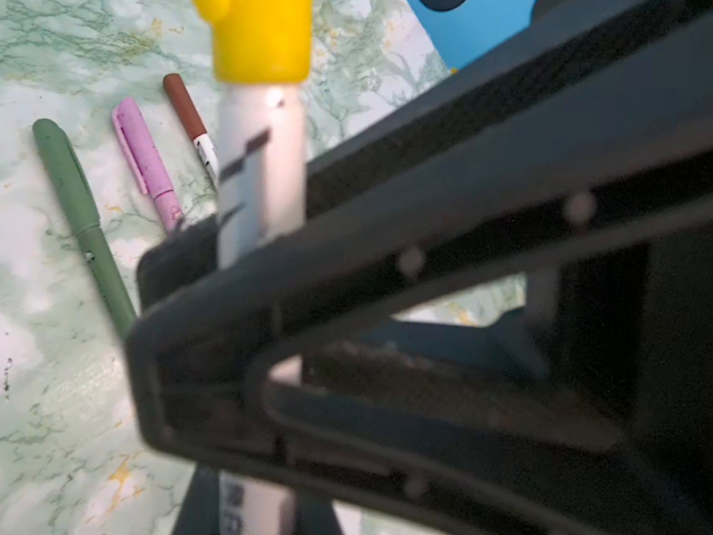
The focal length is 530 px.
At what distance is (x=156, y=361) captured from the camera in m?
0.055

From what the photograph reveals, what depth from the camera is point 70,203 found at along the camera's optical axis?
0.236m

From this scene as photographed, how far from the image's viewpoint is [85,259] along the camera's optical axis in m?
0.242

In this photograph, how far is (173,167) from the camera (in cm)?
29.8

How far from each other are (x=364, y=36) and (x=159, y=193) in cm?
31.5

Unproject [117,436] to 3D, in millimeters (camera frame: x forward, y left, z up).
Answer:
(234, 106, -69)

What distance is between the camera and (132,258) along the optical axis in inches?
10.34

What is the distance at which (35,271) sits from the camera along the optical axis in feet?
0.736

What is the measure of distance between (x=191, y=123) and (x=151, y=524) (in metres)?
0.197

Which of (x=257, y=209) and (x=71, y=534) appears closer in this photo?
(x=257, y=209)

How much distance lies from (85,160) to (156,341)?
0.244m

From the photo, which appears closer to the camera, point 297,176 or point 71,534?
point 297,176

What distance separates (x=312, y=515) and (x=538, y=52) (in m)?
0.065

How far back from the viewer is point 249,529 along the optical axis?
0.074m

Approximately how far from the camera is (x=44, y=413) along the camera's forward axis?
8.38 inches

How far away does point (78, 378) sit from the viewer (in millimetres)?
227

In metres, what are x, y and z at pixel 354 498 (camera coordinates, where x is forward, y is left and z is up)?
(0.064, 0.001, -0.023)

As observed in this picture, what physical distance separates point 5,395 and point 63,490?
1.67 inches

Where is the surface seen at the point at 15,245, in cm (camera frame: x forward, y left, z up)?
(22.0, 15.4, 0.8)
